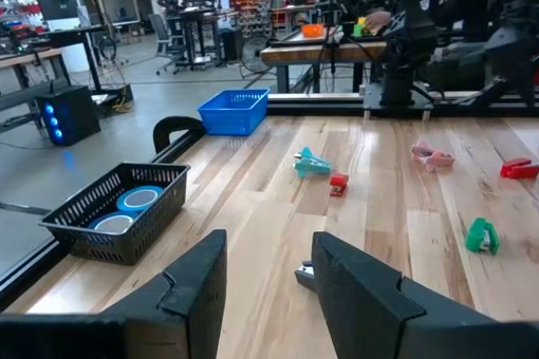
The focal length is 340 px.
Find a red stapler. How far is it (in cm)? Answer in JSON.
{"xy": [518, 168], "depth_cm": 43.7}
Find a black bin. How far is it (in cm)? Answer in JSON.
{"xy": [118, 248], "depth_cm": 35.0}
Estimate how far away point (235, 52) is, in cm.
526.0
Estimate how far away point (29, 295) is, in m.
0.342
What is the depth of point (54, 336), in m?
0.035
